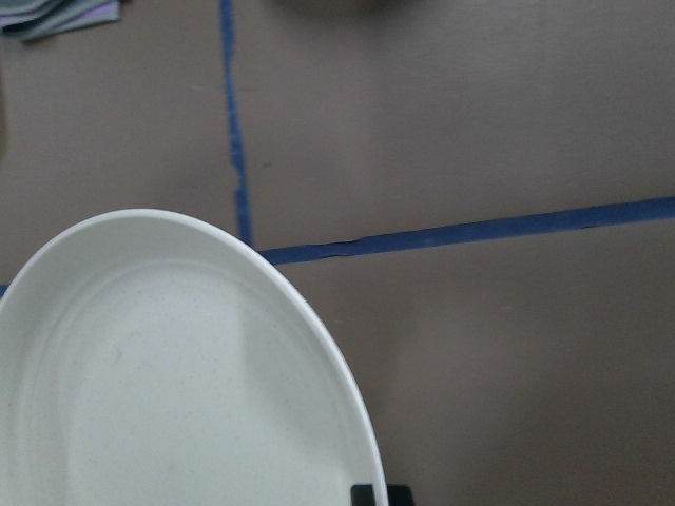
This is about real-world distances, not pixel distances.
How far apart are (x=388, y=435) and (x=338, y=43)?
0.735 ft

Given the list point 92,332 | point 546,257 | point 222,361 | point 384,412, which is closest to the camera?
point 222,361

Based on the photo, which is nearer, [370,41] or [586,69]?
[586,69]

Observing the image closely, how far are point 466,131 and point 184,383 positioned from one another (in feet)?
0.608

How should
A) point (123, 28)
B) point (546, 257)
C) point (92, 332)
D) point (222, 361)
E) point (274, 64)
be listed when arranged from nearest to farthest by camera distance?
point (222, 361)
point (92, 332)
point (546, 257)
point (274, 64)
point (123, 28)

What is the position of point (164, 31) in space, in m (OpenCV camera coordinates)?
(-0.118, -0.149, 0.329)

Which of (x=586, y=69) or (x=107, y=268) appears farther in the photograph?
(x=586, y=69)

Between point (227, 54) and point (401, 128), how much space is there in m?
0.127

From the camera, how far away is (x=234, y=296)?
19.3 centimetres

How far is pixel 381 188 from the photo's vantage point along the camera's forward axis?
0.272 meters

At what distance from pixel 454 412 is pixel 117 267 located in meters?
0.179

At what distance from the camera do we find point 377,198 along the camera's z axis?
0.272m

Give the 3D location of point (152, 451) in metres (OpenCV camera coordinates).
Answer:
(-0.080, 0.086, 0.210)

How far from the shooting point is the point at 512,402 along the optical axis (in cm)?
24.6

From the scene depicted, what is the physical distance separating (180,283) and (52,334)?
73 mm

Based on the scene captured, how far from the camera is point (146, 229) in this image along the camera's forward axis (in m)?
0.192

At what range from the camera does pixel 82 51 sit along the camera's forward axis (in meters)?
0.354

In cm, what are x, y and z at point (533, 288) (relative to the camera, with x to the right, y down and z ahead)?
(9.7, 1.8, 24.4)

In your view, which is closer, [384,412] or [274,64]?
[384,412]

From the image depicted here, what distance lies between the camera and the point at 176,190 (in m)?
0.320

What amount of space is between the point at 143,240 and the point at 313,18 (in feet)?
0.575

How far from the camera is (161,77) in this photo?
1.076 ft

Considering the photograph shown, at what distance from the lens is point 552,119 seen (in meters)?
0.243
